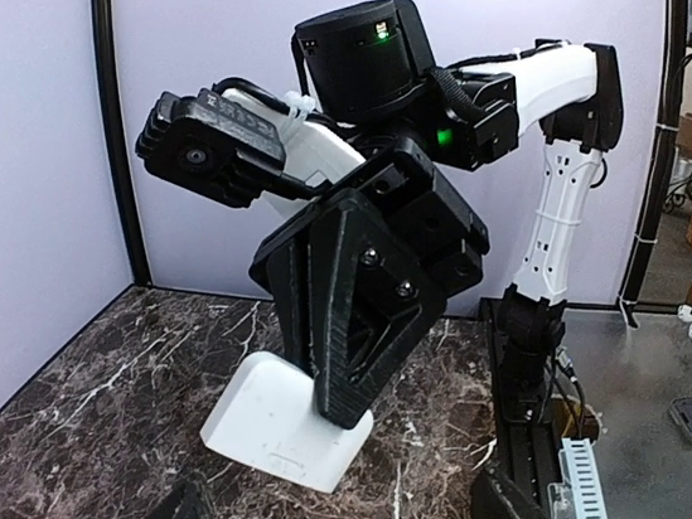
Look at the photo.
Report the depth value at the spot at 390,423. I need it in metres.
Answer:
about 0.522 metres
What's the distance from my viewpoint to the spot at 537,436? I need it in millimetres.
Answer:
about 482 millimetres
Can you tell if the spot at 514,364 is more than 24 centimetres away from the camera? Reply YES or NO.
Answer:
YES
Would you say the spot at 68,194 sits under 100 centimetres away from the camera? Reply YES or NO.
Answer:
YES
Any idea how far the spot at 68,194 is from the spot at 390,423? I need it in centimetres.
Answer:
about 68.0 centimetres
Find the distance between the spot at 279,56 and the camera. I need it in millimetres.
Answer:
about 665 millimetres
